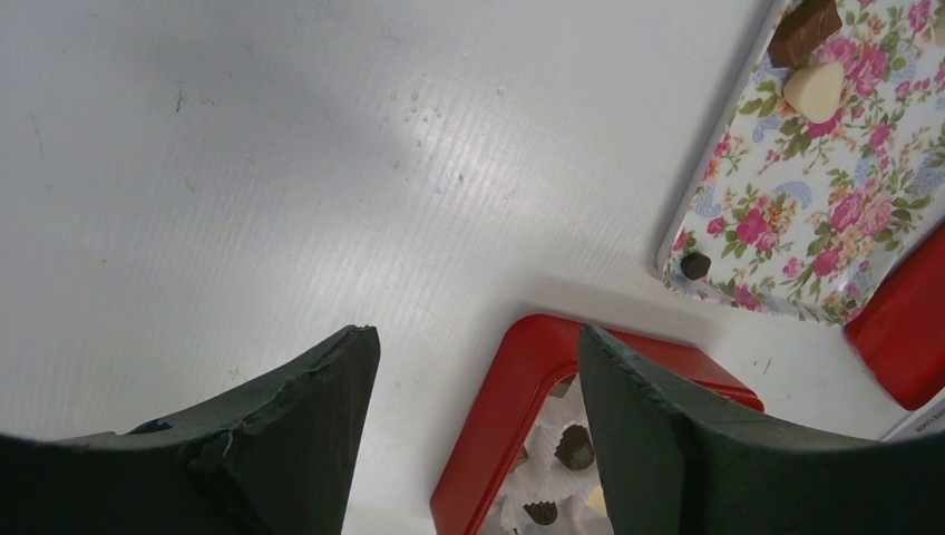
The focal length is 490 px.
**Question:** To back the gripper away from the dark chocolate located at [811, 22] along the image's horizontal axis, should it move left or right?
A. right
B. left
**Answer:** B

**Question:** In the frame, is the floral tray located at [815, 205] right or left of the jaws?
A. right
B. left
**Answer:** A

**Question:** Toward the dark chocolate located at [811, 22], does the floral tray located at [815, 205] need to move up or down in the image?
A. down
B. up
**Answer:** B

